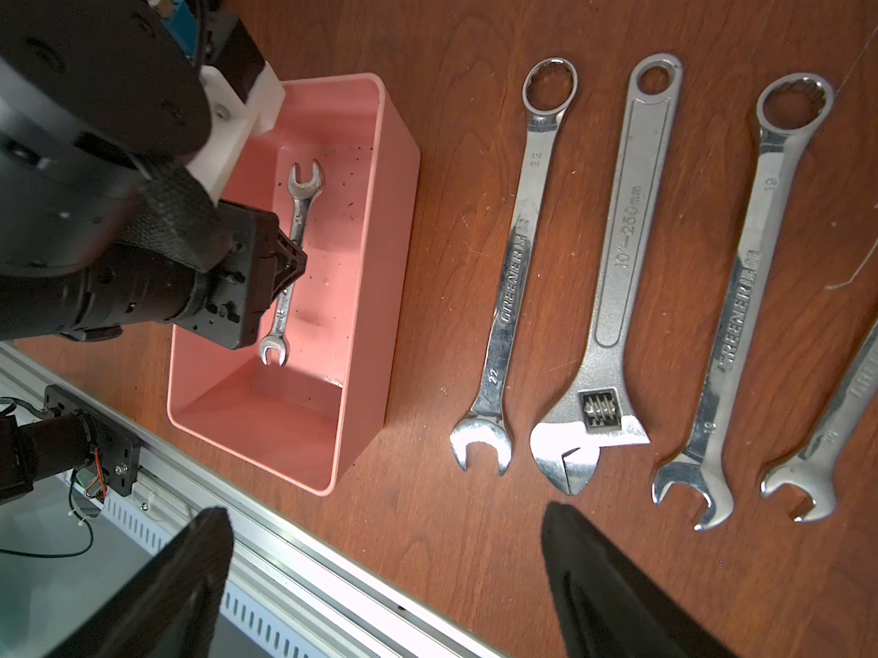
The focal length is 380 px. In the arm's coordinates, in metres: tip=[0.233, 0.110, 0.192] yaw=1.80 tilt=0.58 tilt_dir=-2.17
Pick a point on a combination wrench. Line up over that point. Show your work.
Combination wrench: pixel (304, 191)
Where the gripper would land: (506, 385)
Offset right in the image ≈ -0.164 m
Offset up in the image ≈ 0.137 m
Image right, in the arm's axes = (cos(yaw), sin(yaw)) = (cos(1.80), sin(1.80)) = (-0.227, 0.974)
Image up, in the arm's axes = (-sin(yaw), cos(yaw)) = (-0.974, -0.227)
Move = offset right × image right + offset up × image up = -0.164 × (-0.227, 0.974) + 0.137 × (-0.974, -0.227) = (-0.096, -0.191) m
Goal = tip + move = (0.233, 0.110) + (-0.096, -0.191) = (0.137, -0.081) m
Length of the move = √((-0.096)² + (-0.191)²) = 0.214 m
Lined up already (within 0.02 m)? 0.214 ≥ 0.02, so no
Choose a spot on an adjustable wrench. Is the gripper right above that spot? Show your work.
Adjustable wrench: pixel (589, 422)
Where the gripper would land: (506, 385)
Offset right in the image ≈ 0.051 m
Offset up in the image ≈ -0.015 m
Image right, in the arm's axes = (cos(yaw), sin(yaw)) = (cos(1.80), sin(1.80)) = (-0.227, 0.974)
Image up, in the arm's axes = (-sin(yaw), cos(yaw)) = (-0.974, -0.227)
Move = offset right × image right + offset up × image up = 0.051 × (-0.227, 0.974) + (-0.015) × (-0.974, -0.227) = (0.003, 0.053) m
Goal = tip + move = (0.233, 0.110) + (0.003, 0.053) = (0.236, 0.163) m
Length of the move = √(0.003² + 0.053²) = 0.053 m
Lined up (within 0.02 m)? 0.053 ≥ 0.02, so no
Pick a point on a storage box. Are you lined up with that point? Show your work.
Storage box: pixel (296, 417)
Where the gripper would land: (506, 385)
Offset right in the image ≈ -0.173 m
Offset up in the image ≈ -0.040 m
Image right, in the arm's axes = (cos(yaw), sin(yaw)) = (cos(1.80), sin(1.80)) = (-0.227, 0.974)
Image up, in the arm's axes = (-sin(yaw), cos(yaw)) = (-0.974, -0.227)
Move = offset right × image right + offset up × image up = -0.173 × (-0.227, 0.974) + (-0.040) × (-0.974, -0.227) = (0.078, -0.159) m
Goal = tip + move = (0.233, 0.110) + (0.078, -0.159) = (0.311, -0.049) m
Length of the move = √(0.078² + (-0.159)²) = 0.177 m
Lined up (within 0.02 m)? 0.177 ≥ 0.02, so no
